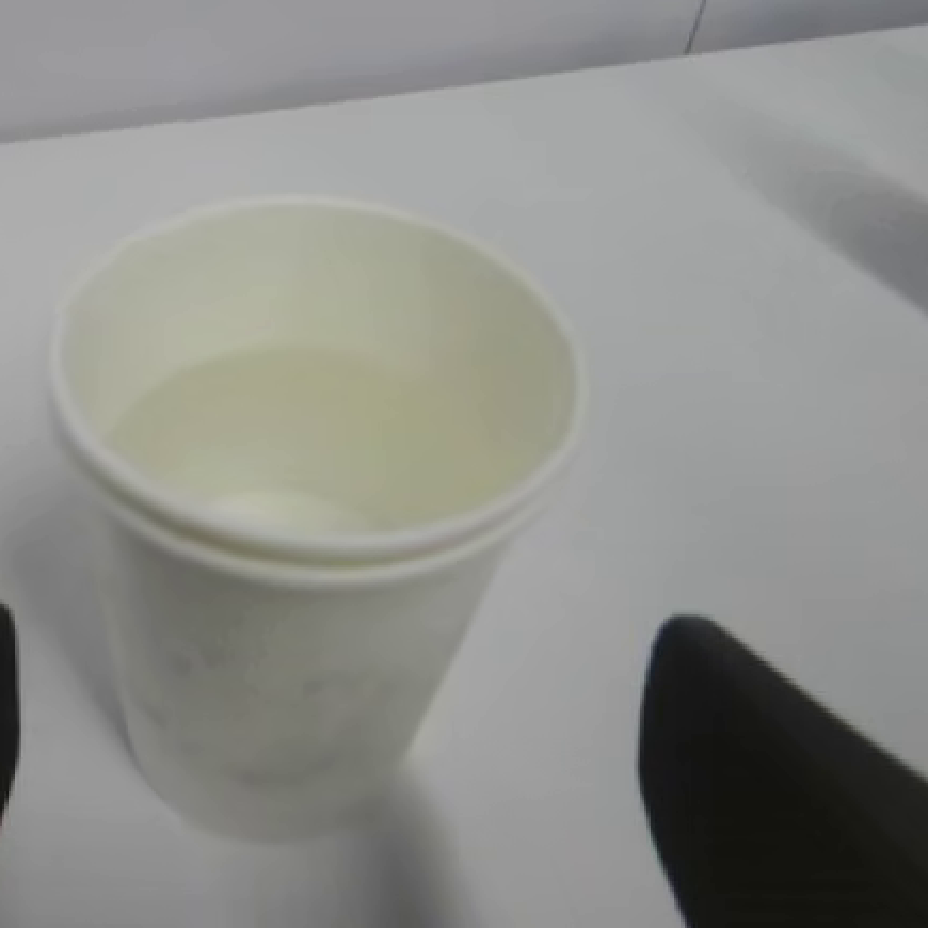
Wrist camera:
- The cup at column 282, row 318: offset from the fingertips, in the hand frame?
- left 0.9 cm, up 1.9 cm, forward 6.7 cm
